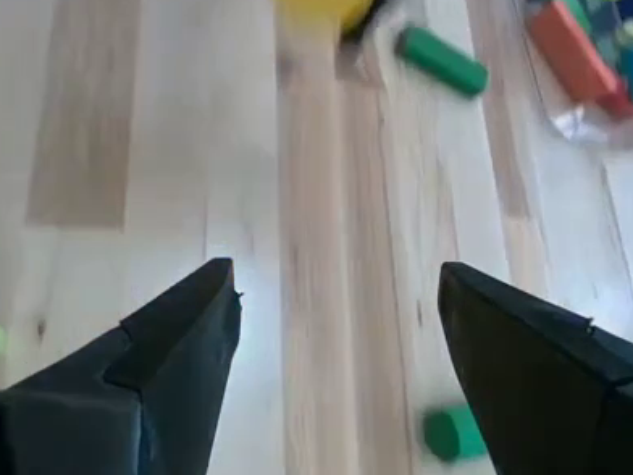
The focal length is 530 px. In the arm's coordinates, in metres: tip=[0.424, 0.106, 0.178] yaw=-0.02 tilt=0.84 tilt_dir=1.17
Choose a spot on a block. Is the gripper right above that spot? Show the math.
Block: pixel (588, 81)
Going straight down, the gripper lands at: (177, 357)
Error right in the picture ≈ 0.319 m
Error up in the picture ≈ 0.234 m
Picture right, in the arm's axes = (cos(yaw), sin(yaw)) = (cos(-0.02), sin(-0.02)) = (1.000, -0.020)
Picture up, in the arm's axes = (-sin(yaw), cos(yaw)) = (0.020, 1.000)
Move = error right × picture right + error up × picture up = 0.319 × (1.000, -0.020) + 0.234 × (0.020, 1.000) = (0.324, 0.228) m
Target = tip + move = (0.424, 0.106) + (0.324, 0.228) = (0.748, 0.334) m
Distance to move = √(0.324² + 0.228²) = 0.396 m
Lined up (within 0.02 m)? 0.396 ≥ 0.02, so no
